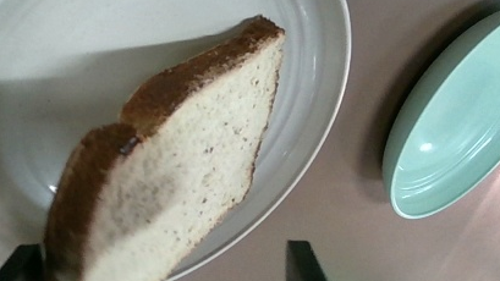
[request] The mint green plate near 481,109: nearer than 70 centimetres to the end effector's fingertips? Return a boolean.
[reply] True
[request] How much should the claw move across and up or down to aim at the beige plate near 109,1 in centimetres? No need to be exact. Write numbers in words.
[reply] Left by two centimetres / up by nine centimetres
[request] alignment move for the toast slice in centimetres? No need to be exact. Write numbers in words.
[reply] Right by zero centimetres / up by three centimetres
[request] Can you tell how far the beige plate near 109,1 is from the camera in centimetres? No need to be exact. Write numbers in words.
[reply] Eighteen centimetres
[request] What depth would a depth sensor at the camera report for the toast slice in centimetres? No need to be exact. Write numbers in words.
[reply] Seventeen centimetres
